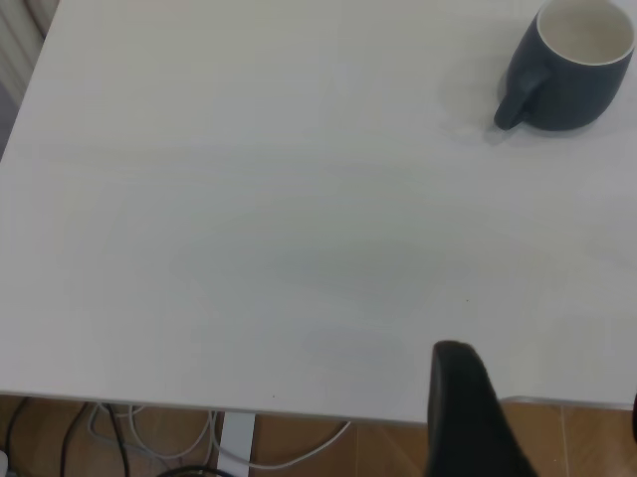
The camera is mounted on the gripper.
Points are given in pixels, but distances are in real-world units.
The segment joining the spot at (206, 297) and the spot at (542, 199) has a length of 11.2 in.
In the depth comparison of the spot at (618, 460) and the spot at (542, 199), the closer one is the spot at (542, 199).
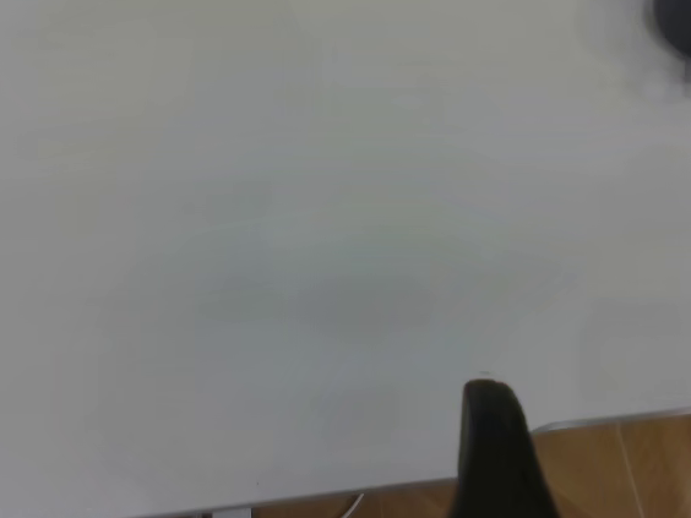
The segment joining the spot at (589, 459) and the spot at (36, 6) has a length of 38.5 in.
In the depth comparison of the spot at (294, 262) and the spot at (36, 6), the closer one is the spot at (294, 262).
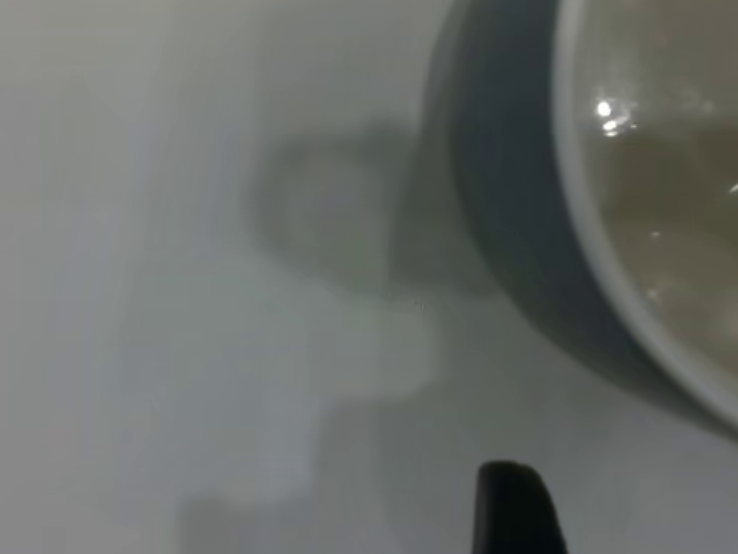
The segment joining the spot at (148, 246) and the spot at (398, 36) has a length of 2.6 in.
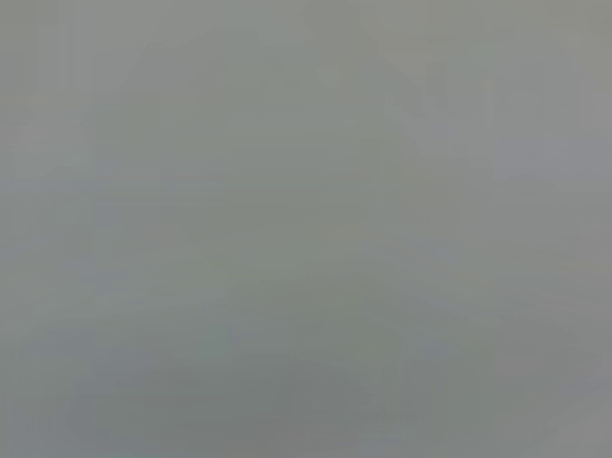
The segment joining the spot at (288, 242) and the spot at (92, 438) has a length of 4.4 in.
